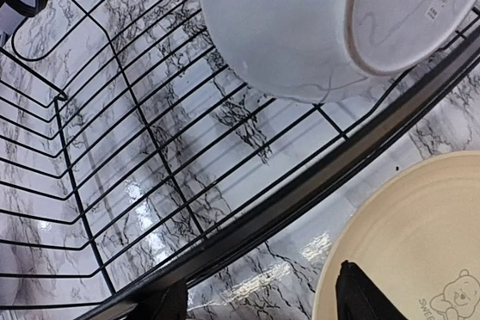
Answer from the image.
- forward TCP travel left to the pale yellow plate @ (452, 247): 48 millimeters
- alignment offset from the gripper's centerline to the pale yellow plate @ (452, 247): 131 millimeters right and 53 millimeters down
